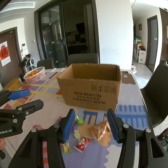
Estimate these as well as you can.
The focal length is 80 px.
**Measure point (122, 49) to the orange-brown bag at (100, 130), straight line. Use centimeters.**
Just about 135.2 centimeters.

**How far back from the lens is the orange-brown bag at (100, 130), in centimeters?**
It's roughly 21.5 centimeters from the lens.

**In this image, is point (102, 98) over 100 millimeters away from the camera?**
Yes

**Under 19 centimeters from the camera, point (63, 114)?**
No

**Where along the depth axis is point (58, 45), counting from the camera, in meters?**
About 1.645 meters from the camera.

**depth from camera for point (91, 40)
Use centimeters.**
Around 141.5 centimeters.

